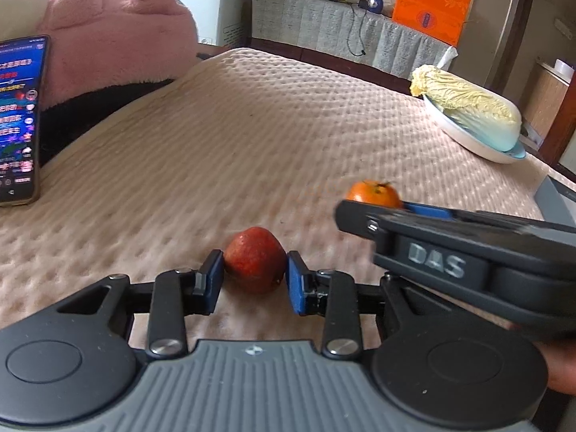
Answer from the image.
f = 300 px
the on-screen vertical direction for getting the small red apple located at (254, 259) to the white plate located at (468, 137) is up
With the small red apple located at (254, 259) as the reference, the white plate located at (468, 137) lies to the right in the picture.
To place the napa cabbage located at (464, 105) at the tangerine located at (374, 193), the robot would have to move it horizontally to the left in the image.
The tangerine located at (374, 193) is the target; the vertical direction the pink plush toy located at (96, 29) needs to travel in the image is down.
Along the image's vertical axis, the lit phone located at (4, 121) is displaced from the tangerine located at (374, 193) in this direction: up.
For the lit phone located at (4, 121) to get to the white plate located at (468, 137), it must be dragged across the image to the right.
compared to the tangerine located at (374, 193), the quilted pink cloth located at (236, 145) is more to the left in this shot.
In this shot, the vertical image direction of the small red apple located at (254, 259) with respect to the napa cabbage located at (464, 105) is down.
